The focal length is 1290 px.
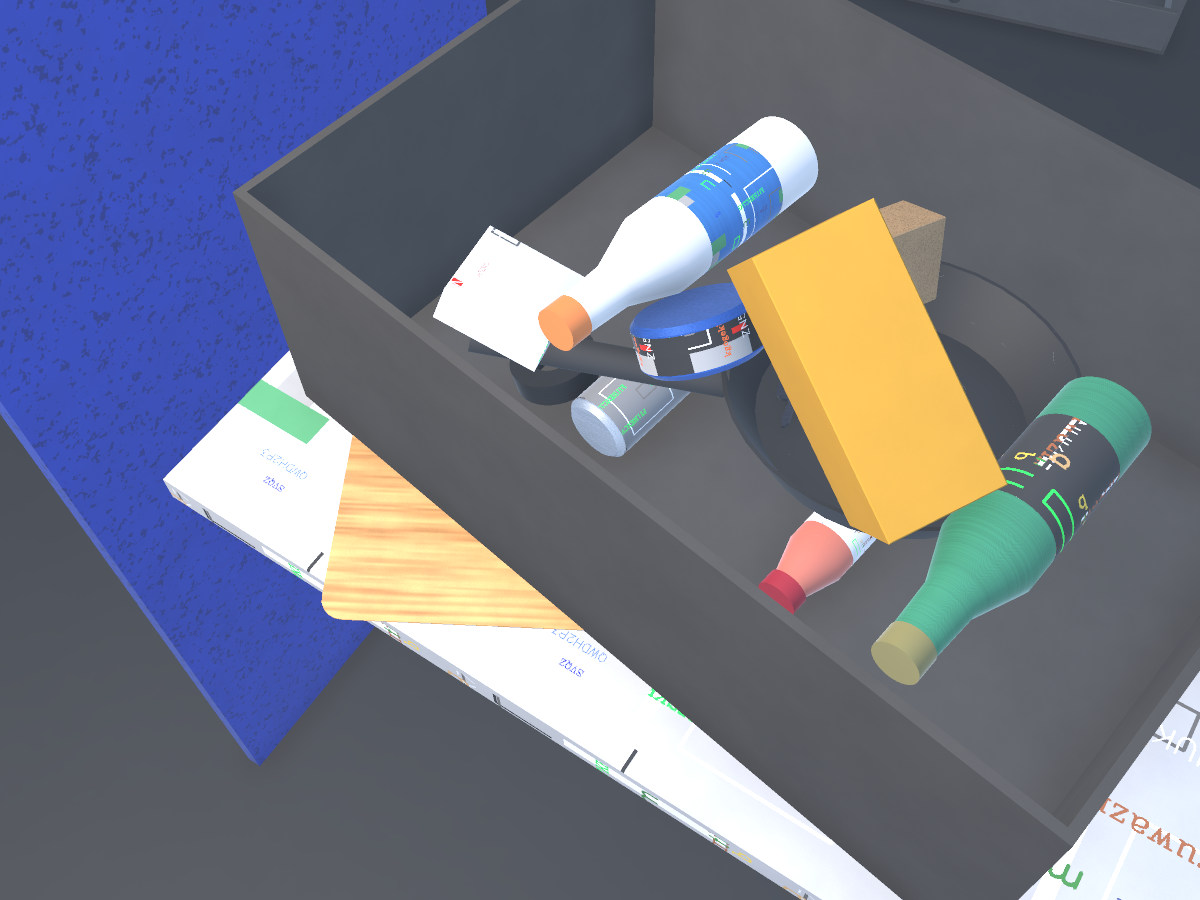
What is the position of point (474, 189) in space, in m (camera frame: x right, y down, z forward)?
(-0.096, -0.199, 0.989)

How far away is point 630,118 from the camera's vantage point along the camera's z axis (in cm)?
110.2

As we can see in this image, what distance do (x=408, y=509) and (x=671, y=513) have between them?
0.190 m

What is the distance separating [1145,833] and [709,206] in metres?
0.477

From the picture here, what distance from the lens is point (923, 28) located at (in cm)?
254.5

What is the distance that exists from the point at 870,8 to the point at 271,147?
175.1 centimetres

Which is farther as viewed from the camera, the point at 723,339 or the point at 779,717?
the point at 723,339

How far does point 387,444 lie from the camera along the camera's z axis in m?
0.922

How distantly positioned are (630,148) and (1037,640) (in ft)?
1.764

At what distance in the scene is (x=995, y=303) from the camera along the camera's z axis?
2.980 feet

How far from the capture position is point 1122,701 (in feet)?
2.766

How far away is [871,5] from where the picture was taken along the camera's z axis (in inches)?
101.76

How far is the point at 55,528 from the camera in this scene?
6.442 ft

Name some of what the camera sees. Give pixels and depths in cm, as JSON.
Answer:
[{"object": "bottle", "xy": [689, 227], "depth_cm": 82.1}, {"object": "can", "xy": [694, 334], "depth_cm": 77.7}]

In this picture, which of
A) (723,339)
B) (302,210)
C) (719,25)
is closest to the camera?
(723,339)

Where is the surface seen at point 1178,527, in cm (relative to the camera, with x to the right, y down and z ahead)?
(40.8, 5.5, 91.2)

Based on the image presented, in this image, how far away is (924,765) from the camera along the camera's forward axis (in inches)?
24.94

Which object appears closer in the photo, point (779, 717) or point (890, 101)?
point (779, 717)
